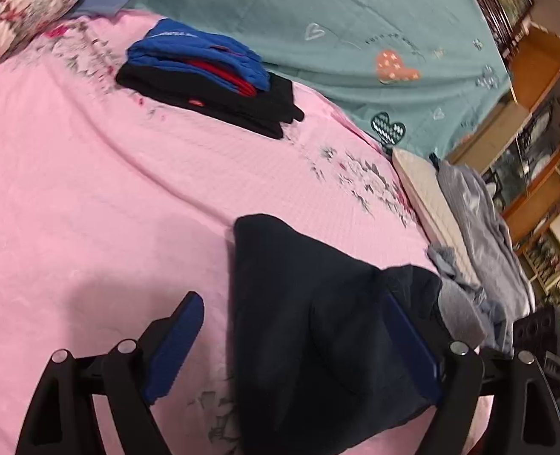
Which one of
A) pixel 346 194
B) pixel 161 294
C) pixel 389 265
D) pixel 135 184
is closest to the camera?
pixel 161 294

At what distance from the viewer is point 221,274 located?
0.666 feet

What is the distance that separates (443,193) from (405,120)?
0.988 ft

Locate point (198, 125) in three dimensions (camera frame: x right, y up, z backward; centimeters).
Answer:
(-10.9, 13.5, -31.7)

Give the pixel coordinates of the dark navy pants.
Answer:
(317, 349)

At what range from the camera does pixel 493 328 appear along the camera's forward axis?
408 mm

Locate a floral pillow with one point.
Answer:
(24, 8)

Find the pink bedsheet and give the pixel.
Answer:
(58, 187)

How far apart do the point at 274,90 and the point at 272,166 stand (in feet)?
0.581

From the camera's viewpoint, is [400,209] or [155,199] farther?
[400,209]

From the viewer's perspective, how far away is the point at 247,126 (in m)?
0.378

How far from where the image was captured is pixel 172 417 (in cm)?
10.8

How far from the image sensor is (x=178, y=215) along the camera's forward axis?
8.53 inches

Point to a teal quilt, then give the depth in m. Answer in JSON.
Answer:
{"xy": [334, 17], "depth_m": 0.472}

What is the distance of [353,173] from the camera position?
1.740 feet

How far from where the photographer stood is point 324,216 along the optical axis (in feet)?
1.173

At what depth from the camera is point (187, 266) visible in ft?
0.620

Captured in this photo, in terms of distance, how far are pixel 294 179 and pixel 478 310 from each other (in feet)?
1.607

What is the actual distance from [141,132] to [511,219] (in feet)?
8.111

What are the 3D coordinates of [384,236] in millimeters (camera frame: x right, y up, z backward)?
(184, -16, -435)

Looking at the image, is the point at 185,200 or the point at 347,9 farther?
the point at 347,9
